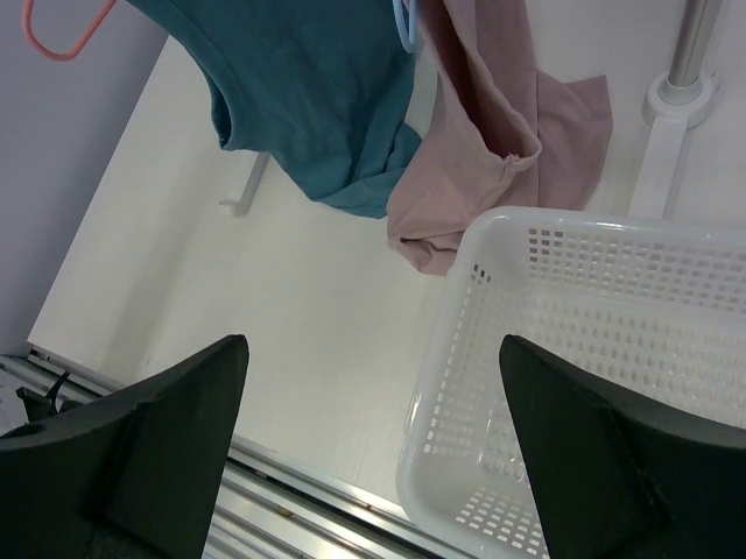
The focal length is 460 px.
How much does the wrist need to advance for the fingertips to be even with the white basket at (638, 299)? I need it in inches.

Around 6.7 in forward.

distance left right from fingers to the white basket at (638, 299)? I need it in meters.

Roughly 0.237 m right.

